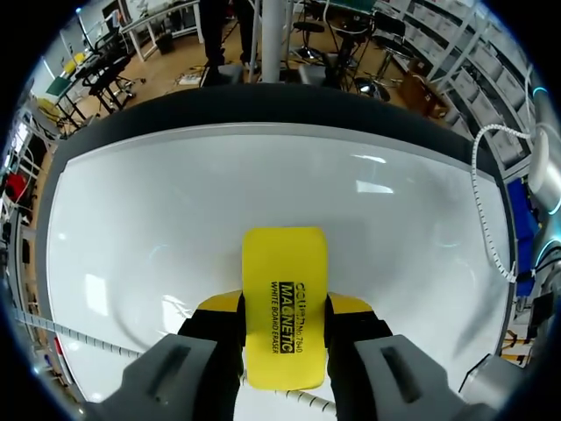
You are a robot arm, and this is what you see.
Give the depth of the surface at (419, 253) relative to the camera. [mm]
Approx. 138 mm
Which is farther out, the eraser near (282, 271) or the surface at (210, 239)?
The surface at (210, 239)
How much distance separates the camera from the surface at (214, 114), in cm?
Approx. 16.3 cm
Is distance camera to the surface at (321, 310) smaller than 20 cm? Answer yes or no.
Yes
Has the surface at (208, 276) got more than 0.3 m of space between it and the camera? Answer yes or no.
No
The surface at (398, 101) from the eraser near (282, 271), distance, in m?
Approx. 2.020 m
